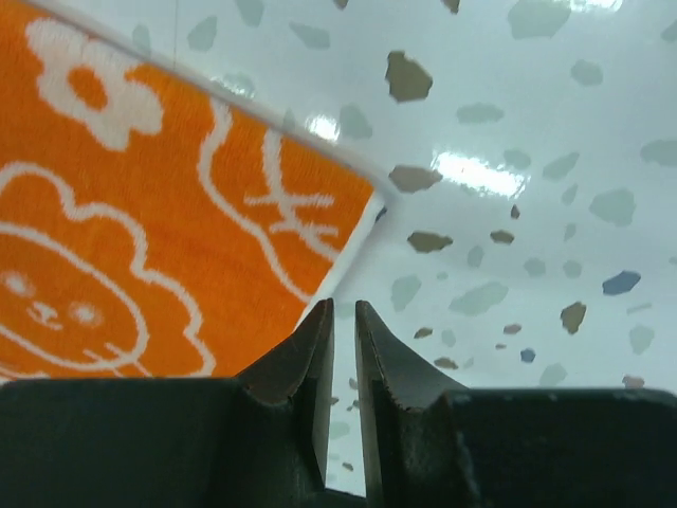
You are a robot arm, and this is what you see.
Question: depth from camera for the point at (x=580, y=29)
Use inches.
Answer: 5.4 inches

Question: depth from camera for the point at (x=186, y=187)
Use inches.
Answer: 6.7 inches

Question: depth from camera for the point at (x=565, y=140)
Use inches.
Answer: 6.2 inches

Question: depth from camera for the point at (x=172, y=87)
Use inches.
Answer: 6.0 inches

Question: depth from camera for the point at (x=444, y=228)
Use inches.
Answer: 7.1 inches

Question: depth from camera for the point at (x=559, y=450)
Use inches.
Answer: 1.2 inches

